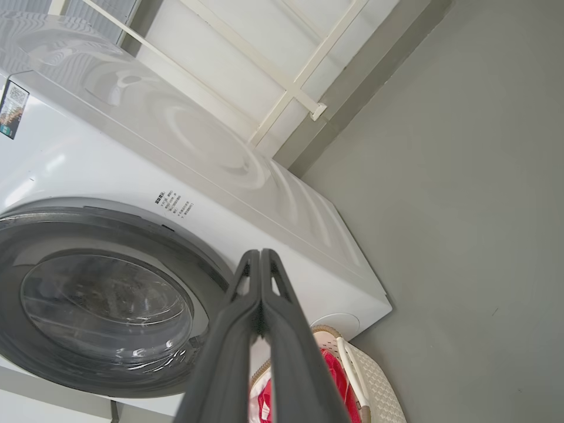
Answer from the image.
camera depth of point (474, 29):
0.88 meters
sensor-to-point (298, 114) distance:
1.37 meters
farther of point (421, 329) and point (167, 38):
point (167, 38)
